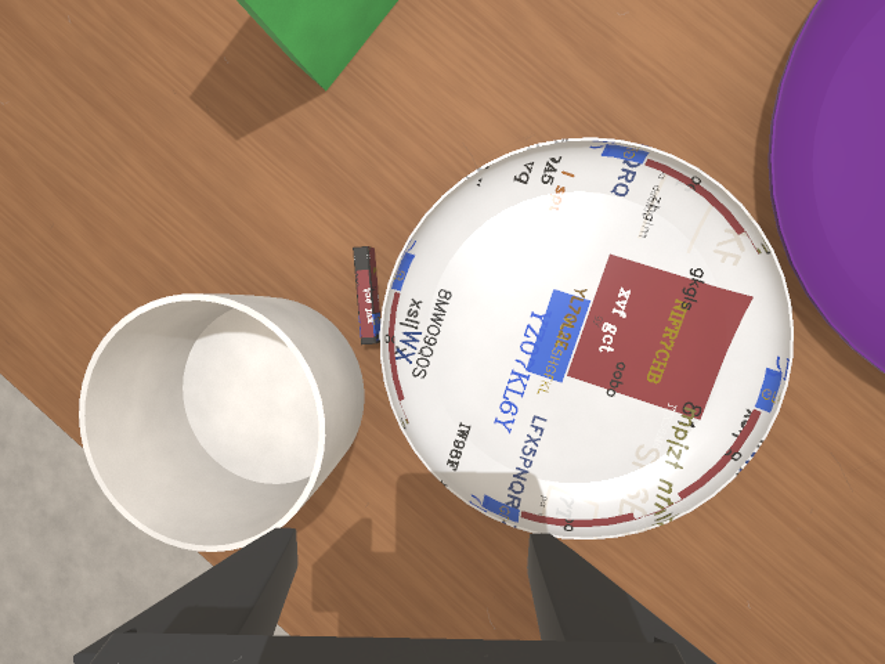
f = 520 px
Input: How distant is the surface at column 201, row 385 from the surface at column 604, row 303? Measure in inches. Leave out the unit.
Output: 10.0
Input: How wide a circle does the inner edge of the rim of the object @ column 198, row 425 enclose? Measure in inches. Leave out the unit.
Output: 4.8
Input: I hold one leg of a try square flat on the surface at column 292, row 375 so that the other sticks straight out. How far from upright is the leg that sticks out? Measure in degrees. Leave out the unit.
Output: 0
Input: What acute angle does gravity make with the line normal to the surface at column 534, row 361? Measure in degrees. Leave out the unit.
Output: 0
